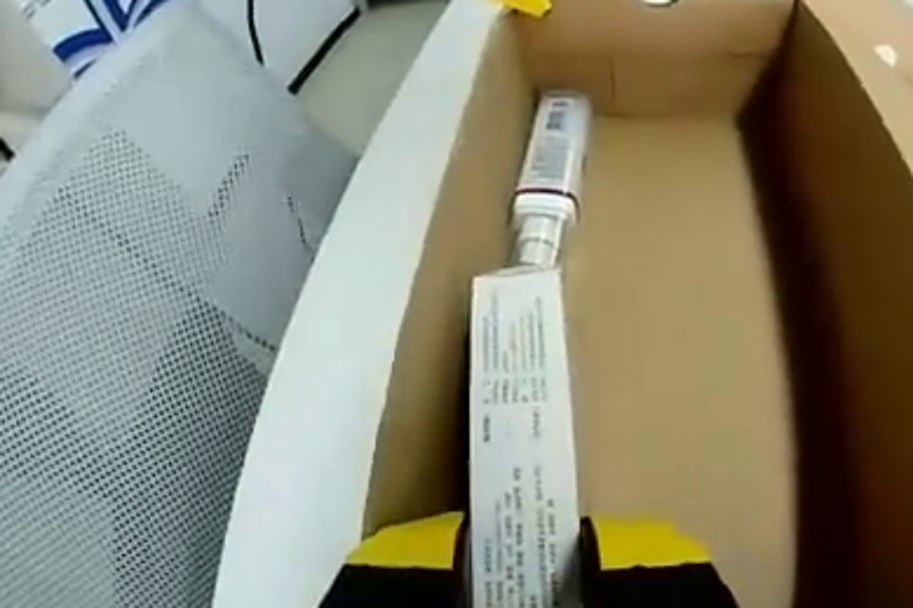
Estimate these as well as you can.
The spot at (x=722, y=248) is 0.000 meters above the table.
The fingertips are 0.050 meters off the table.
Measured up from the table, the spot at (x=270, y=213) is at 0.016 meters.
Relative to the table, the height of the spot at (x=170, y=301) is 0.032 meters.
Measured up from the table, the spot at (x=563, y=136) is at 0.030 meters.
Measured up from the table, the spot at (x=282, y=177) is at 0.024 meters.
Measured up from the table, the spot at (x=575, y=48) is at 0.053 meters.
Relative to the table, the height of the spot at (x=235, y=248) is 0.019 meters.
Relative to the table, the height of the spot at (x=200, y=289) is 0.022 meters.
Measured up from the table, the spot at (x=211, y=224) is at 0.039 meters.
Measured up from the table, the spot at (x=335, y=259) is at 0.000 meters.
